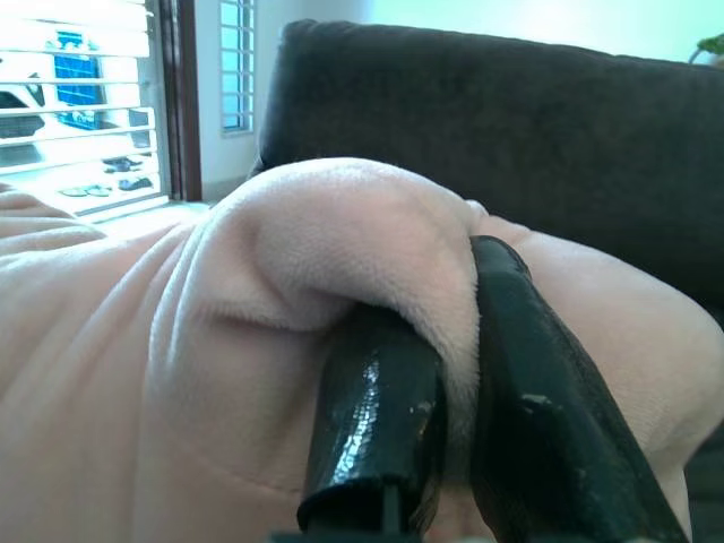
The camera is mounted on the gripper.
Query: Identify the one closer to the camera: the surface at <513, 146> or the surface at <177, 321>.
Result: surface at <177, 321>
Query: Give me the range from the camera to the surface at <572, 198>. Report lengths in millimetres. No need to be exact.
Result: 454
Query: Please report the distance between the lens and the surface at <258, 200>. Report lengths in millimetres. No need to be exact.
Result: 72
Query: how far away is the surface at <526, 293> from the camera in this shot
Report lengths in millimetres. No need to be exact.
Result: 65
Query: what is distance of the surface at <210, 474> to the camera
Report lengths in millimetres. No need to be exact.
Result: 76
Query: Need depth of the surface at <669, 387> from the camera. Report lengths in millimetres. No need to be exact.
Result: 75
